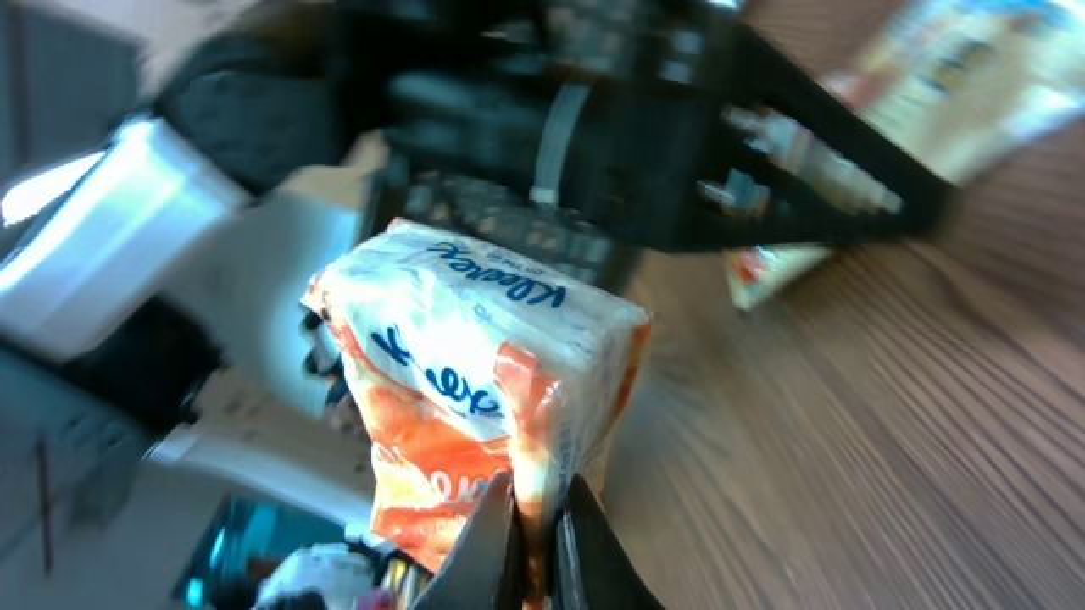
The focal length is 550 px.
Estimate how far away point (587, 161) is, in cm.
19.8
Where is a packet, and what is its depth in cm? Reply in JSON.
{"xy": [492, 348], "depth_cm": 9.3}
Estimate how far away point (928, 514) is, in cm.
21.0
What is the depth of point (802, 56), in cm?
38.7
